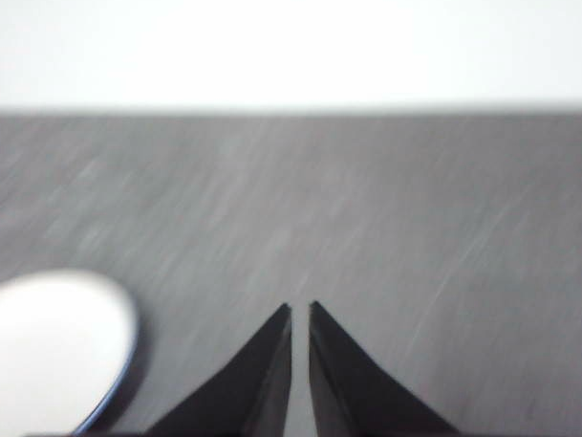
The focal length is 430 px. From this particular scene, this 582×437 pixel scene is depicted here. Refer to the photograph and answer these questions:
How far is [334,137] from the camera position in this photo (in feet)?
2.398

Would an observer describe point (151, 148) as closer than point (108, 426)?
No

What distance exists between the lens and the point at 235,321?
1.475 feet

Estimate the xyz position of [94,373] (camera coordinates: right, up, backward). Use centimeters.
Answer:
(-18.0, -14.1, -40.0)

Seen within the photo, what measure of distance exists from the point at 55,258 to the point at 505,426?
1.707ft

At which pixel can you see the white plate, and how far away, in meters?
[53, 353], 0.423 meters

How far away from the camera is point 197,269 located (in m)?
0.513

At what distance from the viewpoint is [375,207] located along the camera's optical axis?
22.97 inches

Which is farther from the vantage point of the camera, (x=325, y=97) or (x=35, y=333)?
(x=325, y=97)

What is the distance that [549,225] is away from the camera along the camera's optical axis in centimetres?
53.2

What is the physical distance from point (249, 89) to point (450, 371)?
587 mm

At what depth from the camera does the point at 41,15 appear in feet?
2.470

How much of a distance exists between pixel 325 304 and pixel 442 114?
47.4 cm

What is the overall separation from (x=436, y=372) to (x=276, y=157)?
41.6 cm

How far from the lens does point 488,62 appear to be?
2.274ft

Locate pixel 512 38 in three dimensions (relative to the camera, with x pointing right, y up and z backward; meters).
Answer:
(0.344, 0.279, -0.664)

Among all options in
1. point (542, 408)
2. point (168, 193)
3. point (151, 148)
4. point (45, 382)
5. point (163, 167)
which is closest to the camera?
point (542, 408)

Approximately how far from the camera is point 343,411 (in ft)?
0.248
